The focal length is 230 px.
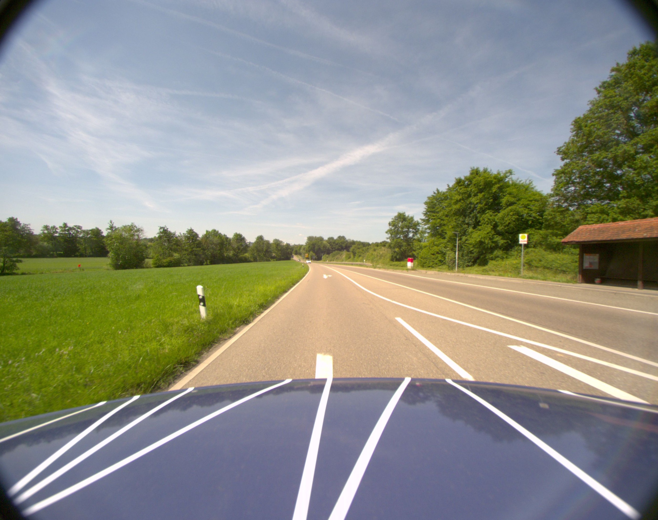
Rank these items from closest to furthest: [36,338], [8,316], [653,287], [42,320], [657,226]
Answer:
[36,338], [42,320], [8,316], [657,226], [653,287]

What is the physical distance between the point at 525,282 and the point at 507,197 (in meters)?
10.6

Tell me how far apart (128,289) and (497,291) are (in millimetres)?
18293

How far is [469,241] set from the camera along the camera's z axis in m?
24.2

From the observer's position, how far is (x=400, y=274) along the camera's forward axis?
23.0 metres

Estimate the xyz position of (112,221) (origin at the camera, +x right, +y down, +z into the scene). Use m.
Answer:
(-62.32, -11.65, 66.13)

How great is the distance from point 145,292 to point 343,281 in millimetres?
11744

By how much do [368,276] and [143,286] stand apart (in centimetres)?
1617

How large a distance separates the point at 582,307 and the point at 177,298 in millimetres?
14359

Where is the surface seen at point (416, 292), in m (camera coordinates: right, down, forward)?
(3.97, 1.40, 10.69)

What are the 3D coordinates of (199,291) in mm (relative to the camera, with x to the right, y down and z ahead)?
(-6611, 1447, 11723)

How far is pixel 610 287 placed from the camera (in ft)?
38.7

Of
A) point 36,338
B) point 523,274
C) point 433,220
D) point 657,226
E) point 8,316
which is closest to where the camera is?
point 36,338

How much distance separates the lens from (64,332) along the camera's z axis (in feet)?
16.9

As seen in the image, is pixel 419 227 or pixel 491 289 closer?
pixel 491 289

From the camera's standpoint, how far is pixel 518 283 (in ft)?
43.6

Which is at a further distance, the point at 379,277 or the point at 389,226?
the point at 389,226

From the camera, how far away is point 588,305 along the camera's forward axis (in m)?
7.47

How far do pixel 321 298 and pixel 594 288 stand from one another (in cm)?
1343

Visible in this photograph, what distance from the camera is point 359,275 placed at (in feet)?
76.8

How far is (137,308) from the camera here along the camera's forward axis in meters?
7.79

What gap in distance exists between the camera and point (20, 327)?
5367mm
